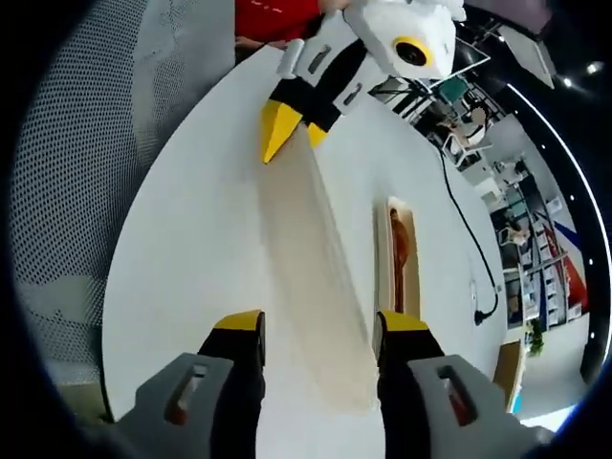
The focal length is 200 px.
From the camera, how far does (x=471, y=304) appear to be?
0.327 meters

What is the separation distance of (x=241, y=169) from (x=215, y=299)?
11.9cm

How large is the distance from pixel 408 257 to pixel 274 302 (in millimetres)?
168

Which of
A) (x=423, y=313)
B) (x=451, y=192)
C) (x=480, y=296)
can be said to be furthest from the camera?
(x=451, y=192)

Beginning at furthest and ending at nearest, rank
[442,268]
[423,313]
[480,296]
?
[480,296] → [442,268] → [423,313]

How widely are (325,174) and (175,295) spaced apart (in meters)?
0.197

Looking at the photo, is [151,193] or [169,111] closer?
[151,193]

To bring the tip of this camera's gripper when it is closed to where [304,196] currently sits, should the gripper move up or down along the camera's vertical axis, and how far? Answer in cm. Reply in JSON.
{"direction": "up", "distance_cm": 7.3}

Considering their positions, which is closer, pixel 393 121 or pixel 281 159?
pixel 281 159

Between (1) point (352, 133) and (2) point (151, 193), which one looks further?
(1) point (352, 133)

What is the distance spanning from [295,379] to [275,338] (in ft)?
0.133

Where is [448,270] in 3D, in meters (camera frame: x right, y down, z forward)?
(0.240, 0.083, 0.306)

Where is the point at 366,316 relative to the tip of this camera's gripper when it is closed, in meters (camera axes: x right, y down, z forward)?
(0.039, 0.038, 0.056)

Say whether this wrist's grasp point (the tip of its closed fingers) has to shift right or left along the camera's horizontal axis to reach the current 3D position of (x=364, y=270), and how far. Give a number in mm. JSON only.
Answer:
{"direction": "right", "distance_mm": 40}

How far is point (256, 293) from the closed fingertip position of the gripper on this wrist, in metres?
0.059

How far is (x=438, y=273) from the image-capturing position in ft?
0.925

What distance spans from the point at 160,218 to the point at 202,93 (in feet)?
0.628

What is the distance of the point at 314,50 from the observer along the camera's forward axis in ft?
0.318

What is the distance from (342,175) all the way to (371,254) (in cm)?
10.4

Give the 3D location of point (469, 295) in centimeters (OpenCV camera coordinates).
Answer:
(33.4, 15.6, 32.9)

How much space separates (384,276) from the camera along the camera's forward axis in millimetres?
203

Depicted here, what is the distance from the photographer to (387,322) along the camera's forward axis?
0.089m

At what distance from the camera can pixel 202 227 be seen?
0.466 ft

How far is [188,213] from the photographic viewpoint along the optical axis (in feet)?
0.458

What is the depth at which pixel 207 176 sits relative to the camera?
0.524 feet

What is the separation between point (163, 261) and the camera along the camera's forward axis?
0.382 ft

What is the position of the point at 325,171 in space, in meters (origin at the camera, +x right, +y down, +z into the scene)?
(0.011, -0.063, 0.234)
